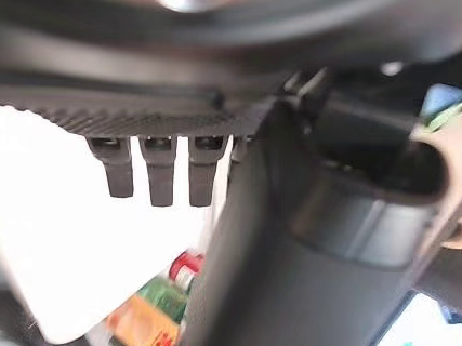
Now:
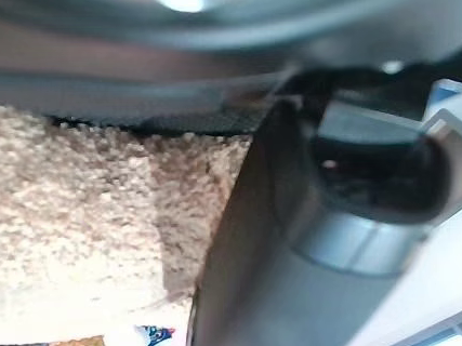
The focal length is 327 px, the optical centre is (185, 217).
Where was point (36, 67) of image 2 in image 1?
on the gripper
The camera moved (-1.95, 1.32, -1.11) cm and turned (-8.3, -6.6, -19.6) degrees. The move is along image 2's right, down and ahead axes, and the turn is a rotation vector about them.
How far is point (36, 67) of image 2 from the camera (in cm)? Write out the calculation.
In image 1: it moves with the camera, so can't triangulate
Depth by eye ≈ 5.7 cm
